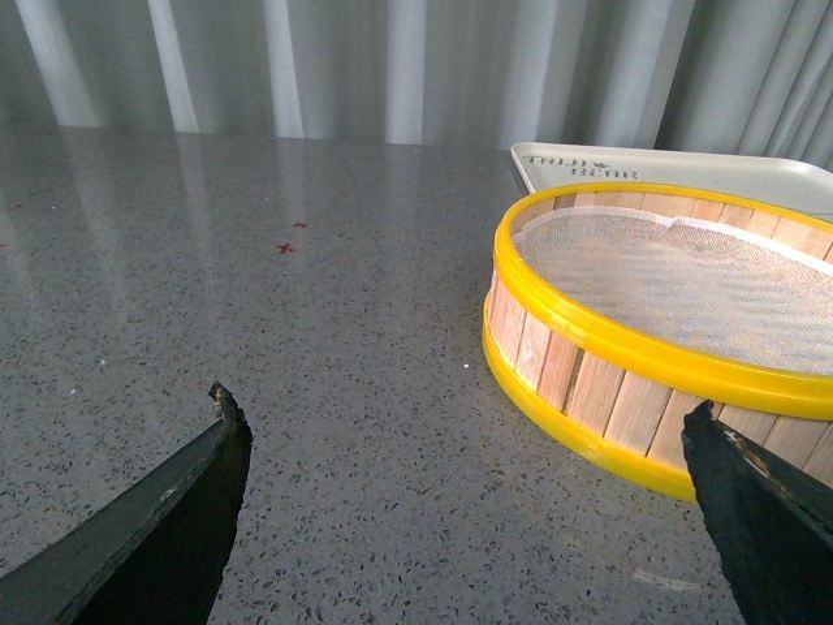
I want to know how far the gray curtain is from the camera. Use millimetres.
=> 651 mm.
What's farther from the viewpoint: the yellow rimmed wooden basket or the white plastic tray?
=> The white plastic tray.
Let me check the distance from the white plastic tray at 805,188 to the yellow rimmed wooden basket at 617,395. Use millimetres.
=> 605 mm.
